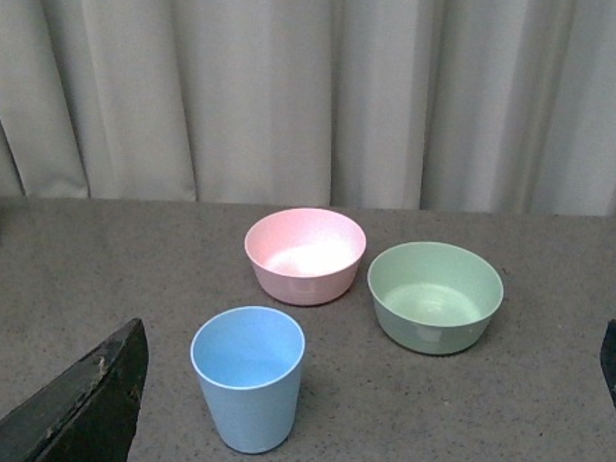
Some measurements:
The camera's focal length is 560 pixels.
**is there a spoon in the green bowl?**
no, there's no spoon in the green bowl.

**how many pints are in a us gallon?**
there are 8 pints in a us gallon.

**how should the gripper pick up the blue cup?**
lower one finger inside the cup and keep the other outside, then pinch the rim gently and lift straight up.

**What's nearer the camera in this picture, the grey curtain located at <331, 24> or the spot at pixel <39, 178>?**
The grey curtain located at <331, 24>

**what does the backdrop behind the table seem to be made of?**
it looks like fabric, hanging in soft folds like a curtain.

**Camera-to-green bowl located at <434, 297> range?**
Approximately 0.541 metres

